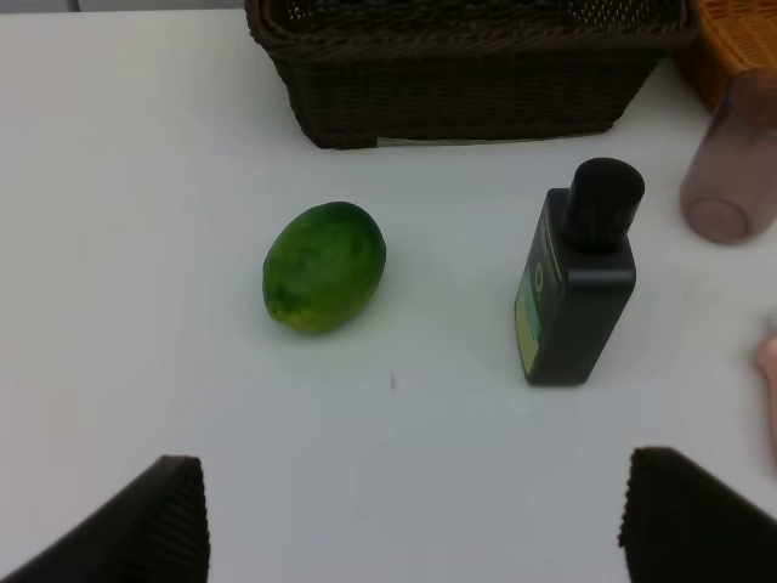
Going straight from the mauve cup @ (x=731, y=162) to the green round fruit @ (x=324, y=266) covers 25.9cm.
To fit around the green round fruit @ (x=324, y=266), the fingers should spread 6.2cm.
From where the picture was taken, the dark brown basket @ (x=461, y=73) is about 47.2cm away.
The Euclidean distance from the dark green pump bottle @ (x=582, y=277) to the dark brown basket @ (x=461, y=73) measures 19.0cm.
